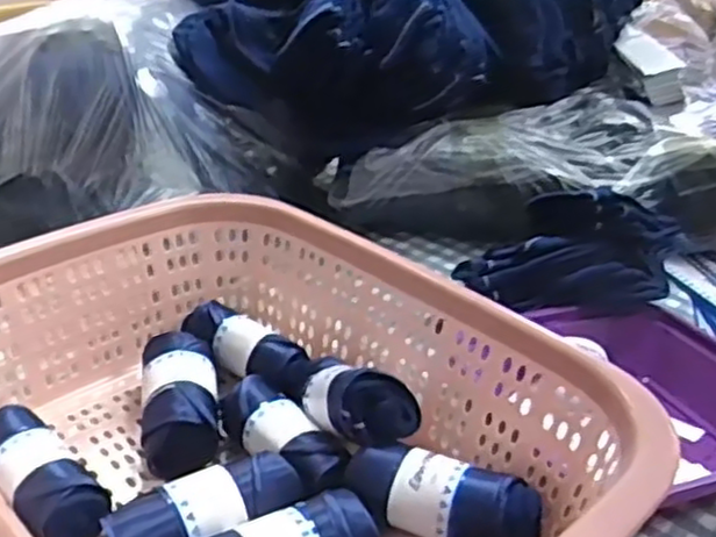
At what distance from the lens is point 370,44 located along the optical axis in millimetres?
665

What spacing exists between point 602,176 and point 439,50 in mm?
184

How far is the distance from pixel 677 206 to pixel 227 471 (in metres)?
0.484

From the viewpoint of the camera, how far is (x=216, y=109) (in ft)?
2.225

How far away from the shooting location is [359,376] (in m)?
0.436

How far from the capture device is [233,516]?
40.1 cm

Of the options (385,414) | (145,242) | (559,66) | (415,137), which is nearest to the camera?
(385,414)

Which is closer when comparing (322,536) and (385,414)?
(322,536)

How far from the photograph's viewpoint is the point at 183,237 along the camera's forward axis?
56.4cm

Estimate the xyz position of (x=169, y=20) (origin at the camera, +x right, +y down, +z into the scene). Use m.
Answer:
(-0.166, -0.217, 0.707)

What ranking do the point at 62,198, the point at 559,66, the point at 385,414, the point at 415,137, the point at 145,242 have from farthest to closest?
the point at 559,66
the point at 415,137
the point at 62,198
the point at 145,242
the point at 385,414

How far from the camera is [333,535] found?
1.294ft

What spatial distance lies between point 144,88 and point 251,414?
0.304 m

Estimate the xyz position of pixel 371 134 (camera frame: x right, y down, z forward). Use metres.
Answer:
(0.011, -0.118, 0.717)

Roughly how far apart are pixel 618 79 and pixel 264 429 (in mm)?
639

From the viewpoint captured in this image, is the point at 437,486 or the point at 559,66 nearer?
the point at 437,486

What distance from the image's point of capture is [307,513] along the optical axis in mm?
398

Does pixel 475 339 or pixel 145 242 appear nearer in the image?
pixel 475 339

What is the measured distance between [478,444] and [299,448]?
0.102 m

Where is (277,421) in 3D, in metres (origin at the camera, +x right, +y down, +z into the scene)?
(-0.047, 0.088, 0.462)

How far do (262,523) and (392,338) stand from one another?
14.8cm

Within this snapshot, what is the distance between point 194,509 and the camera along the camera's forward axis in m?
0.396

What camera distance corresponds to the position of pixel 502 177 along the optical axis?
0.713 m
